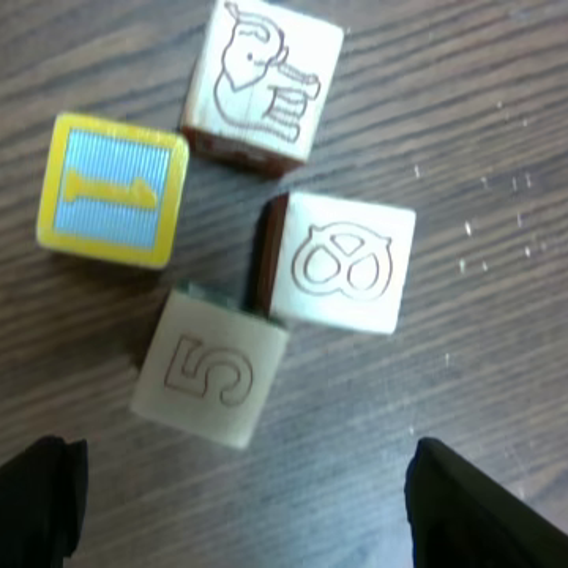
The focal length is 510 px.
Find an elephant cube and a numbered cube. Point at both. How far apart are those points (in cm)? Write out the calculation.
Elephant cube: at (270, 49), depth ≈ 11.1 cm
Numbered cube: at (117, 163), depth ≈ 11.2 cm
Difference across the image ≈ 4.1 cm
Depth difference = 11.2 − 11.1 = 0.1 cm
Total distance = √(difference across the image² + depth difference²) = √(4.1² + 0.1²) = 4.1 cm
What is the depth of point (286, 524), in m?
0.15
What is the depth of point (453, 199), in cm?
14.8
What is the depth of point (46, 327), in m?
0.14
